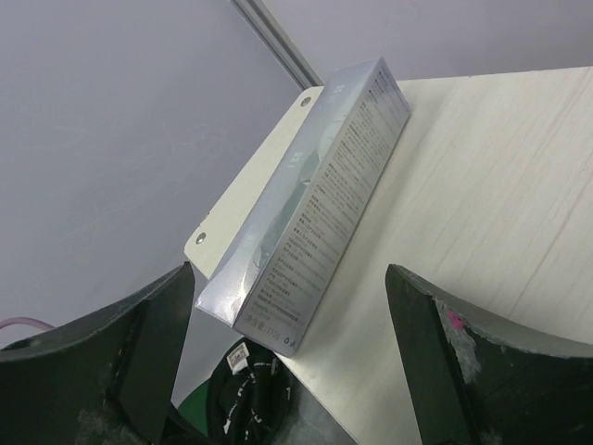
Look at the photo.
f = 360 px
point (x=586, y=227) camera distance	13 centimeters
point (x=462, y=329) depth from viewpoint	8 centimeters
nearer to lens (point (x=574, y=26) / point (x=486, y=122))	Point (x=486, y=122)
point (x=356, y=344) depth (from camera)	17 centimeters
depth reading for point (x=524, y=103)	18 centimeters
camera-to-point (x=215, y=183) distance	67 centimeters
